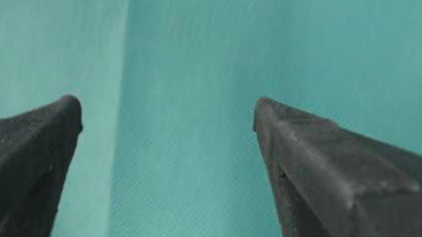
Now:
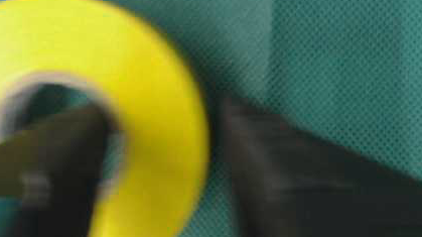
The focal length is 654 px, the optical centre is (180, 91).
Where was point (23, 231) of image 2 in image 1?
on the gripper
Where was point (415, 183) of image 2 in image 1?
on the gripper
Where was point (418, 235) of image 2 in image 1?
on the gripper
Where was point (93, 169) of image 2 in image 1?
on the gripper
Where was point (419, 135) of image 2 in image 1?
out of view
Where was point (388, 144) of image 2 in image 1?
out of view
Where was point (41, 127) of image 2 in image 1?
on the gripper
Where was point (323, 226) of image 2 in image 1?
on the gripper
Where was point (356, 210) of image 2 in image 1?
on the gripper
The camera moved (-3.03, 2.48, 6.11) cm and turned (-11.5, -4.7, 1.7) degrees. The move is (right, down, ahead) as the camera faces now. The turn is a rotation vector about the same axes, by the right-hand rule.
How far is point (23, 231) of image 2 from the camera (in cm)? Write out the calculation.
Same point in image 1: it moves with the camera, so can't triangulate
Estimated depth ≈ 8.3 cm
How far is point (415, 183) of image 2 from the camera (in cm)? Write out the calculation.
Same point in image 1: it moves with the camera, so can't triangulate
Estimated depth ≈ 9.3 cm
